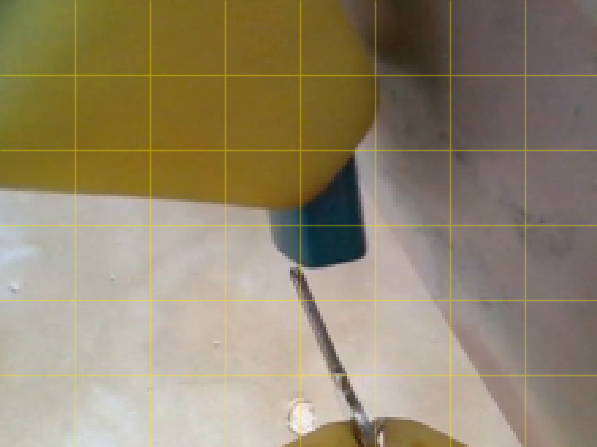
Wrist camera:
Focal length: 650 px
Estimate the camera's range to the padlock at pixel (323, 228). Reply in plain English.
It's roughly 7.7 cm from the lens.

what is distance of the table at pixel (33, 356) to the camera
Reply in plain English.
The camera is 14.4 cm from the table at pixel (33, 356).

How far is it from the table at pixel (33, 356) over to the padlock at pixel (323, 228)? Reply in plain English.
It's about 9.4 cm.

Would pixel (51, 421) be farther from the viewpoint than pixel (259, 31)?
Yes

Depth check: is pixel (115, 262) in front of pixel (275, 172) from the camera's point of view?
No

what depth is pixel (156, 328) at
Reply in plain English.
14.2 cm, roughly.

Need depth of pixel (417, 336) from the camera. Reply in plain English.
Close to 13.2 cm.

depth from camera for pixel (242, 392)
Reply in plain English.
Around 13.4 cm.

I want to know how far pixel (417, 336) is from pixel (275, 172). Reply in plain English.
It comes to 7.7 cm.

